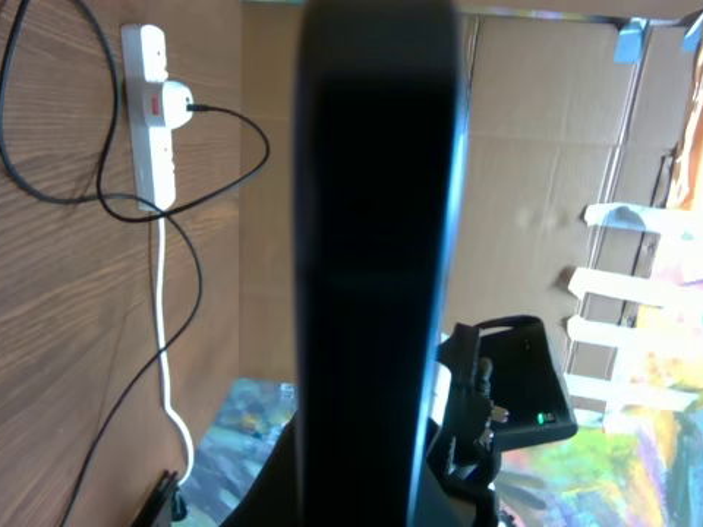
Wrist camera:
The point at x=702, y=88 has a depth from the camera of ninety centimetres.
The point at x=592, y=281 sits one hundred two centimetres from the camera.
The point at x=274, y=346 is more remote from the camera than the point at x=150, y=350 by forty-eight centimetres.
